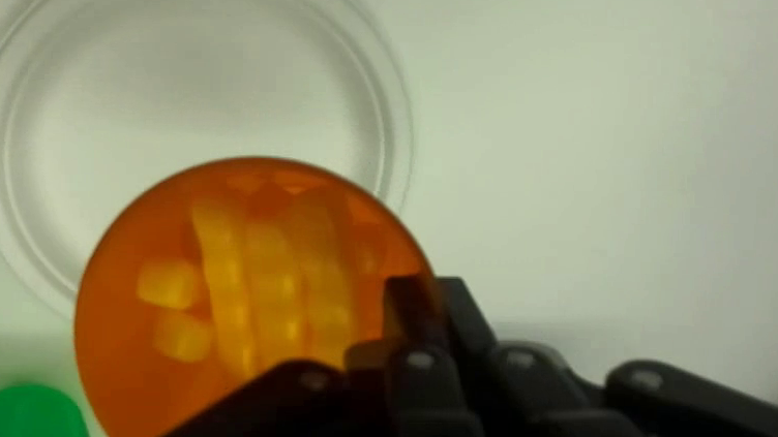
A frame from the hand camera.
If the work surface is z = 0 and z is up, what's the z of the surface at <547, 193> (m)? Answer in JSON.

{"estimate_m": 0.000}

